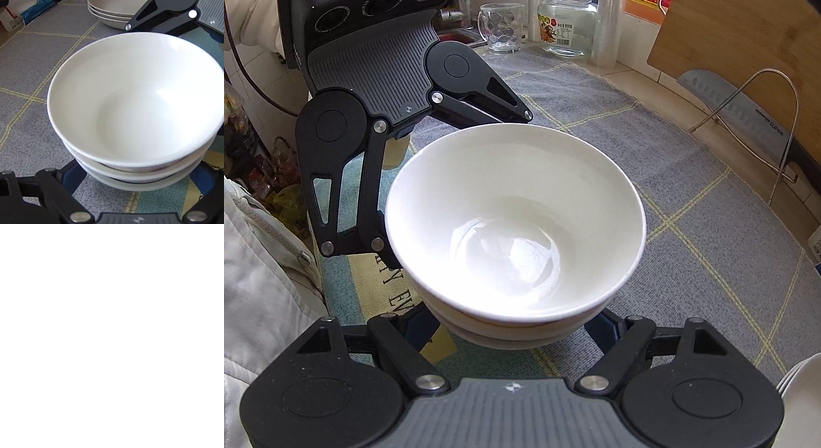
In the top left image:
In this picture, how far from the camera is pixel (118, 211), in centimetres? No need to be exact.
15
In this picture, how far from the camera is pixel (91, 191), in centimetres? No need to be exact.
16
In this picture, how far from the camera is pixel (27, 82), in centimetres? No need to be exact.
25
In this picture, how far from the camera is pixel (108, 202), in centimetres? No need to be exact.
15
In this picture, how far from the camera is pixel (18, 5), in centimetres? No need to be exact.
36
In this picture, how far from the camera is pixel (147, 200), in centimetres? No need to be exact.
15
